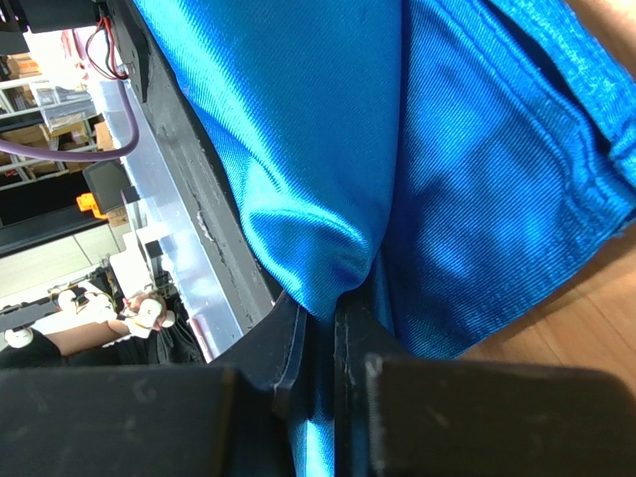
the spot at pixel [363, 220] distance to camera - 10.3 centimetres
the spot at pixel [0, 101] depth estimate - 420.5 centimetres
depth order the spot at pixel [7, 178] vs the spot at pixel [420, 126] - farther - The spot at pixel [7, 178]
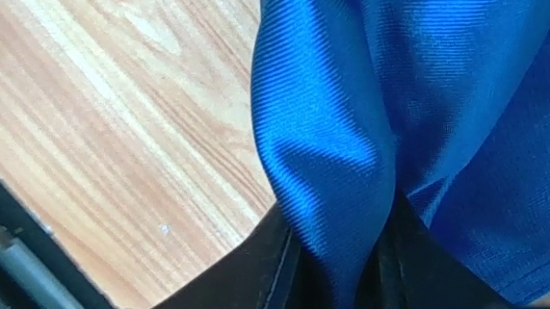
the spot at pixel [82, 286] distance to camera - 22.5 centimetres
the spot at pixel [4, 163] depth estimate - 20.8 centimetres
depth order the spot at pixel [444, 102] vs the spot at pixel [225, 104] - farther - The spot at pixel [225, 104]
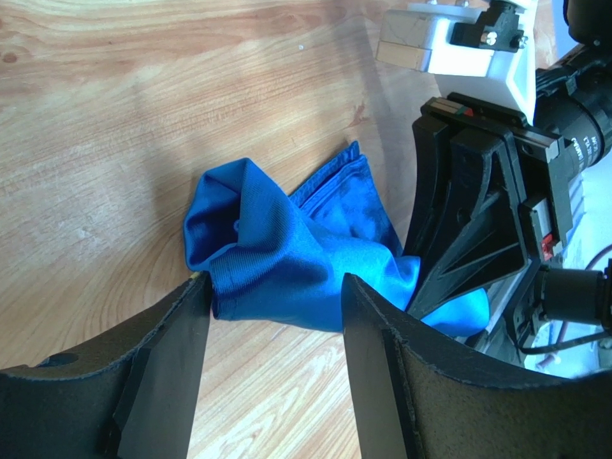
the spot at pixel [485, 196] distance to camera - 22.1 centimetres
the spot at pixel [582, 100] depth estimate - 22.1 centimetres
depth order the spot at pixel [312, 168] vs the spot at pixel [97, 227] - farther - The spot at pixel [312, 168]
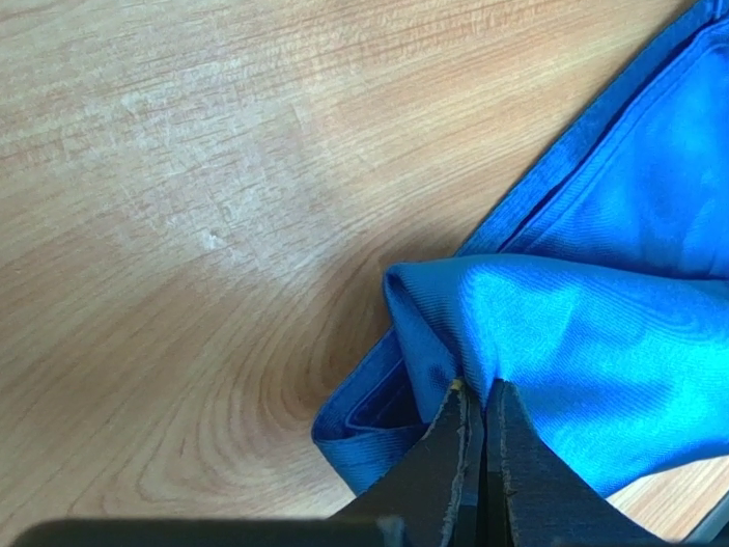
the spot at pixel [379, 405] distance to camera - 15.7 centimetres
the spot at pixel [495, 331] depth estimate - 14.3 centimetres
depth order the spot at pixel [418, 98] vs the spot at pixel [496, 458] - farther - The spot at pixel [418, 98]
